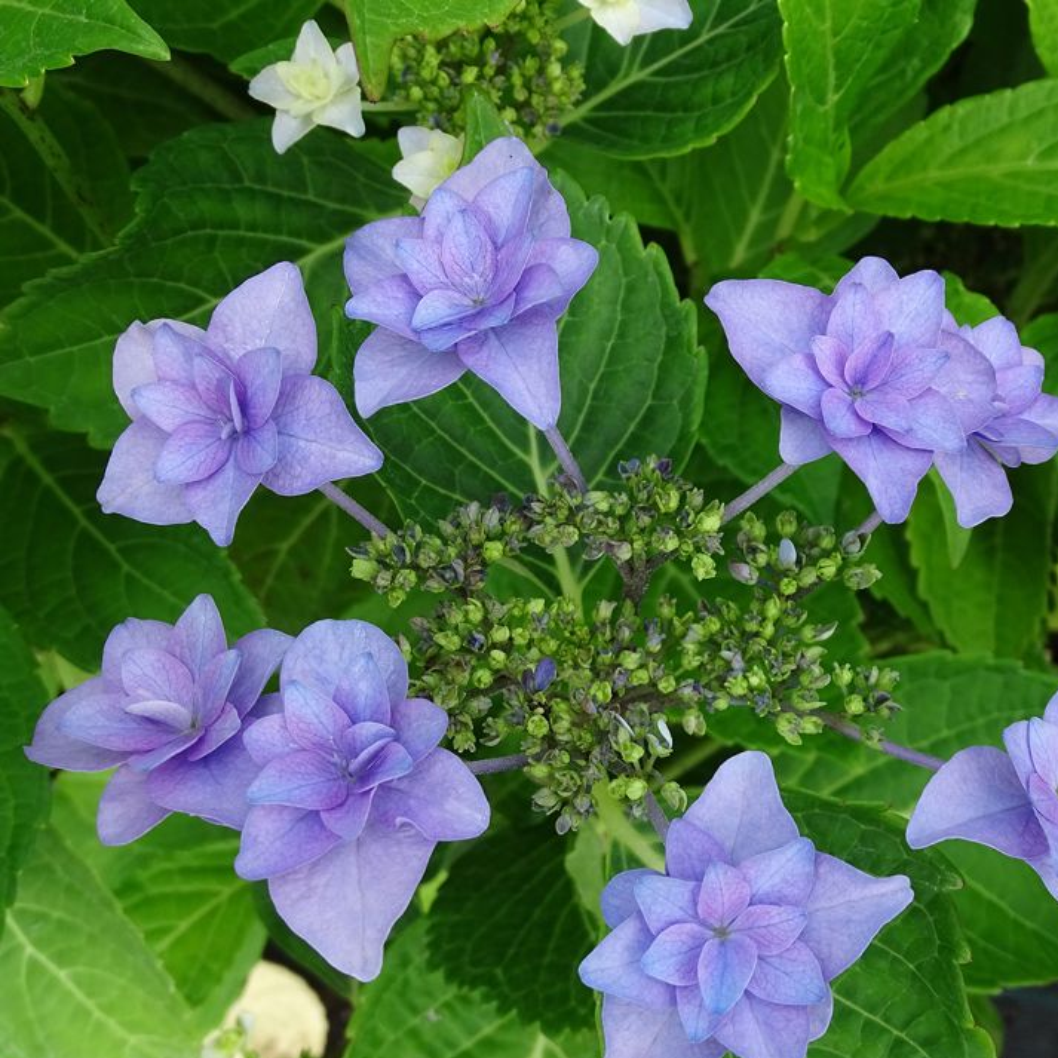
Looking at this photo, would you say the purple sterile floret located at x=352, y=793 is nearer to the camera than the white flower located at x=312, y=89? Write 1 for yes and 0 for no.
1
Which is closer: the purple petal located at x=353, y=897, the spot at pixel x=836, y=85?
The purple petal located at x=353, y=897.
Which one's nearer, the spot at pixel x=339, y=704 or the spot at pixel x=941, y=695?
The spot at pixel x=339, y=704.
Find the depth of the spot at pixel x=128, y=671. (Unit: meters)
0.284 m.
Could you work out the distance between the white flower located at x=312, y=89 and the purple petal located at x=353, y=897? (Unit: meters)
0.158 m.
